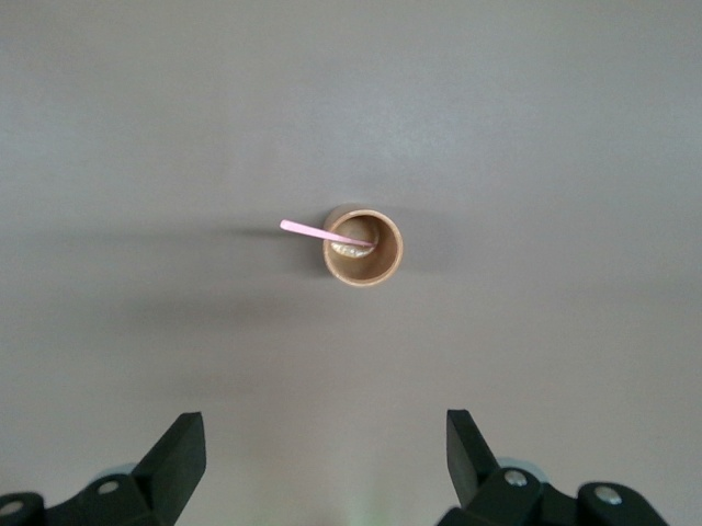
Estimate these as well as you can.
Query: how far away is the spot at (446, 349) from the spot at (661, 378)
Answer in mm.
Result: 339
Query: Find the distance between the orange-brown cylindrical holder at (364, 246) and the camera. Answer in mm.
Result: 528
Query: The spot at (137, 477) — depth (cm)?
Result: 11.5
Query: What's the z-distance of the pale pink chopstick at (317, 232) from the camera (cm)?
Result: 39.8
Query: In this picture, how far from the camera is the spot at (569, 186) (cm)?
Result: 55.7
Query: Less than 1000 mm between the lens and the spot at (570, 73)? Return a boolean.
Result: True
